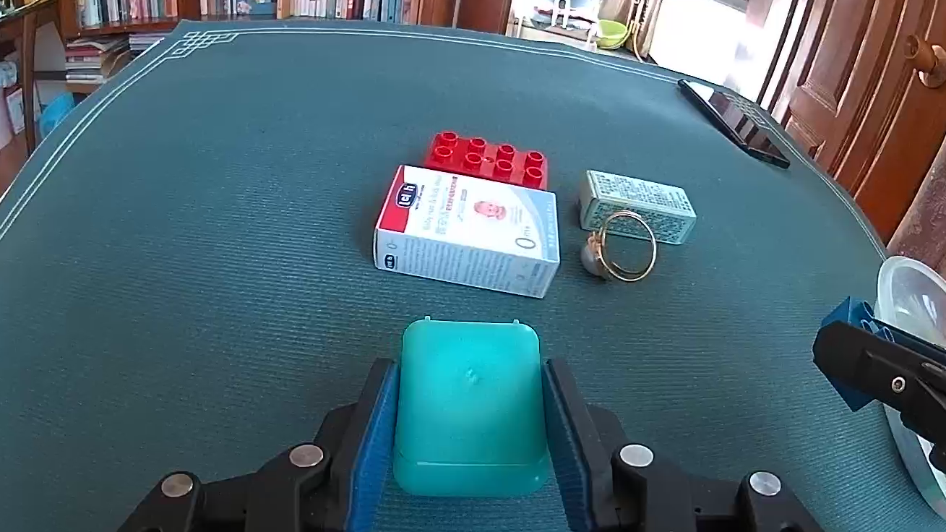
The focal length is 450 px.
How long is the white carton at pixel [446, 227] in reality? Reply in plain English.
In real life, the white carton at pixel [446, 227] is about 7.4 centimetres long.

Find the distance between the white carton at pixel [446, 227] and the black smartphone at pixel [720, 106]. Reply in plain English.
The estimated distance from the black smartphone at pixel [720, 106] to the white carton at pixel [446, 227] is 41.8 centimetres.

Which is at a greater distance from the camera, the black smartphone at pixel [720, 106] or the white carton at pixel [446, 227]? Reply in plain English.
Of the black smartphone at pixel [720, 106] and the white carton at pixel [446, 227], the more remote from the camera is the black smartphone.

